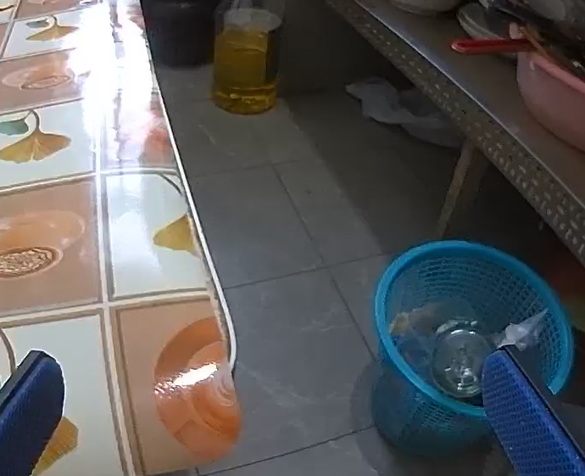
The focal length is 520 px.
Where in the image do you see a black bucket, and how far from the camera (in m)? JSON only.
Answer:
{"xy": [181, 4], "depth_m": 1.235}

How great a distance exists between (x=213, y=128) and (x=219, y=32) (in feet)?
0.750

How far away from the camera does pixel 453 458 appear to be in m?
0.666

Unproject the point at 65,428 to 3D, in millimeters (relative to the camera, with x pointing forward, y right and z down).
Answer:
(184, -89, 77)

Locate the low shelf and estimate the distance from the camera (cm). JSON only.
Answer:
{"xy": [559, 199], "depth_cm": 53.5}

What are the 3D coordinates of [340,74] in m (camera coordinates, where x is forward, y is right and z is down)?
(1.292, 0.126, -0.420)

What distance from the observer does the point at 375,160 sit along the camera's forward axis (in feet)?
3.739

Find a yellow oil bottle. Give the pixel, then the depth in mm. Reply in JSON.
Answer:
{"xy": [247, 51], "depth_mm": 1146}

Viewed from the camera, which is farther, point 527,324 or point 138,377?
point 527,324

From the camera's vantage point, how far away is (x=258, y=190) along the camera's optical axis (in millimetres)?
1035

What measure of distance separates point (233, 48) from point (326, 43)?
23.5 cm

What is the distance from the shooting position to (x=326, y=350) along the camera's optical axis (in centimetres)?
78.5

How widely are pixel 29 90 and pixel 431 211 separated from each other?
0.833 m

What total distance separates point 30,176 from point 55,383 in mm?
220

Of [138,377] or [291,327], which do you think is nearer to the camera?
[138,377]

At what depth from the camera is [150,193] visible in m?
0.285

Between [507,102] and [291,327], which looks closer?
[507,102]

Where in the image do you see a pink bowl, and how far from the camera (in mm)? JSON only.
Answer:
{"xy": [584, 102], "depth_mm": 513}

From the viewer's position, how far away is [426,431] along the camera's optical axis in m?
0.606

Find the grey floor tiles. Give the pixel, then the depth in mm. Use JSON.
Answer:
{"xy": [313, 267], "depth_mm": 903}

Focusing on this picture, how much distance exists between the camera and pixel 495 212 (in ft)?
3.428

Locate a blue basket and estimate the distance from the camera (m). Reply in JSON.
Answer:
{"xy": [474, 344], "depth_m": 0.649}

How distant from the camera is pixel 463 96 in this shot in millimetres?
662
